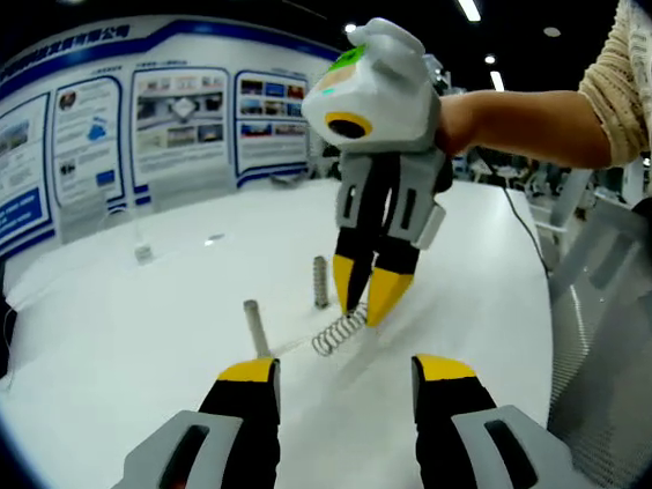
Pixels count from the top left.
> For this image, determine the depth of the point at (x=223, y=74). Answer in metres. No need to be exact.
Approx. 1.74 metres
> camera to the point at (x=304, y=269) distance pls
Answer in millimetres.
Approx. 351 millimetres
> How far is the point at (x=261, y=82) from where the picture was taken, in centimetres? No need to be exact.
Approx. 205 centimetres
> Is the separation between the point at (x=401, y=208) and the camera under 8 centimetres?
No
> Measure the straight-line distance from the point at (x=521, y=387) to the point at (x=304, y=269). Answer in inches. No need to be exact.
Approx. 12 inches
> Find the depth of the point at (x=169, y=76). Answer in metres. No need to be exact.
Approx. 1.40 metres
